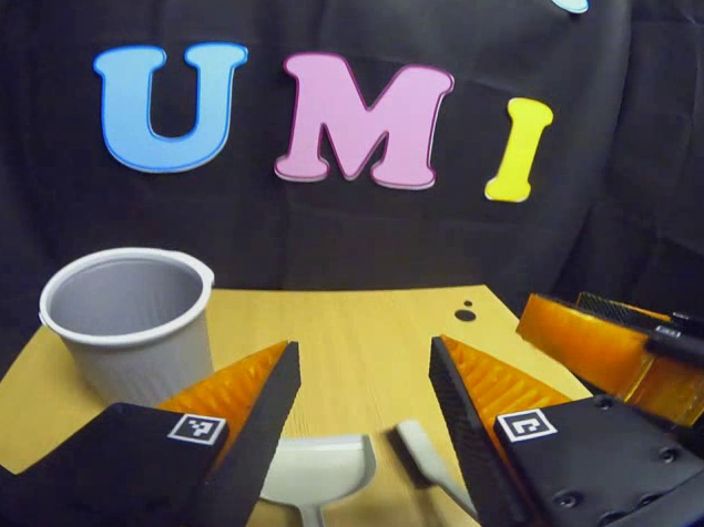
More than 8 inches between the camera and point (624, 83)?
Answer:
yep
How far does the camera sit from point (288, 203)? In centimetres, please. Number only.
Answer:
49.0
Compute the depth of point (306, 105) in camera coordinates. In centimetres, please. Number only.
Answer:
41.4
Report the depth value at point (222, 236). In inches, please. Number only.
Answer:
19.4
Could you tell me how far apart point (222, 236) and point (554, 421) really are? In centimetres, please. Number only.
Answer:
49.3
